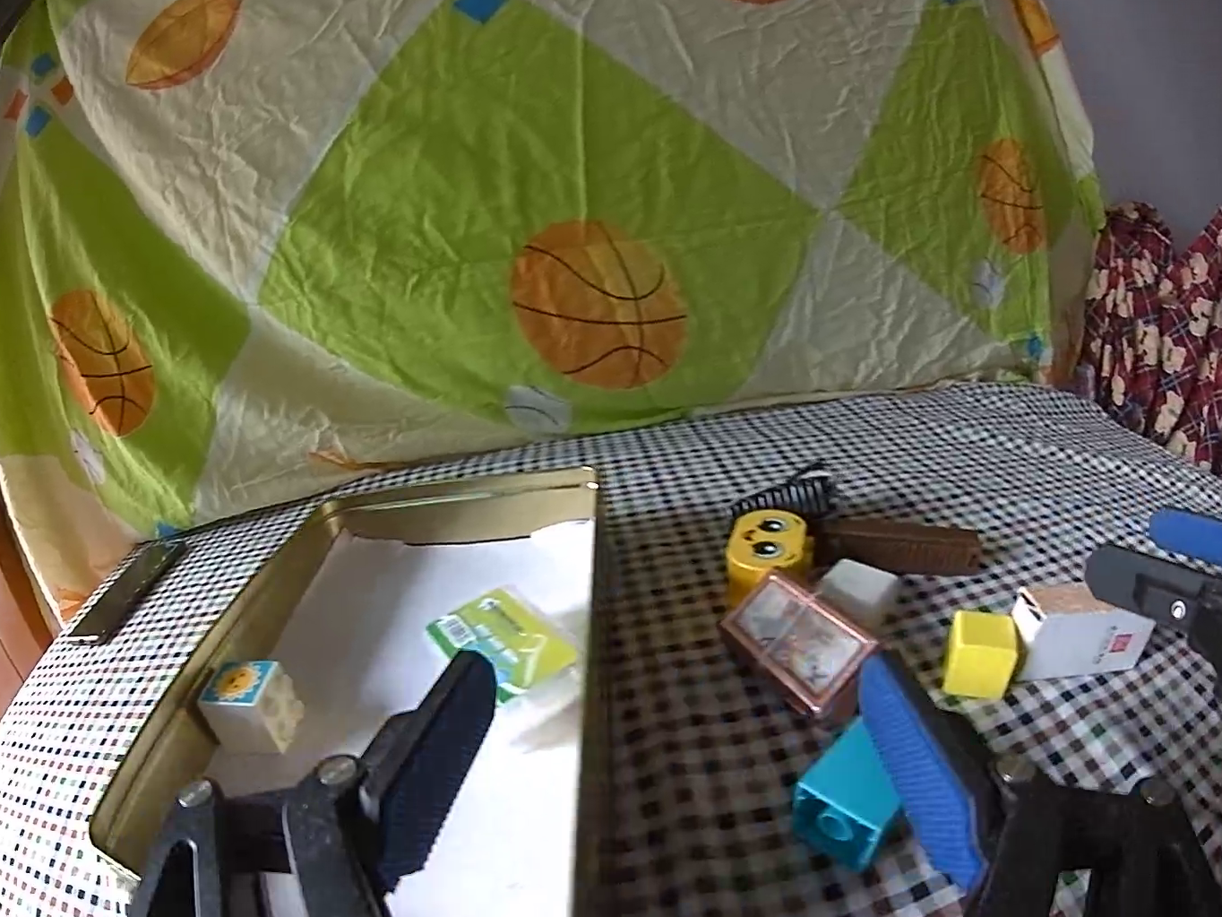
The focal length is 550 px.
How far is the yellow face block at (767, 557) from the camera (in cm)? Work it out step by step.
Actual size ≈ 4.3 cm
Edges: (726, 560), (811, 555)
Size in the image = sqrt((811 - 726)^2 + (560 - 555)^2) = 85 px
Depth = focal length * actual size / size in the image = 550 * 4.3 / 85 = 27.8 cm
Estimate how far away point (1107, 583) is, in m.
0.133
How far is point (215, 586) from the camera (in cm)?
31.8
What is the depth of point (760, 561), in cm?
26.3
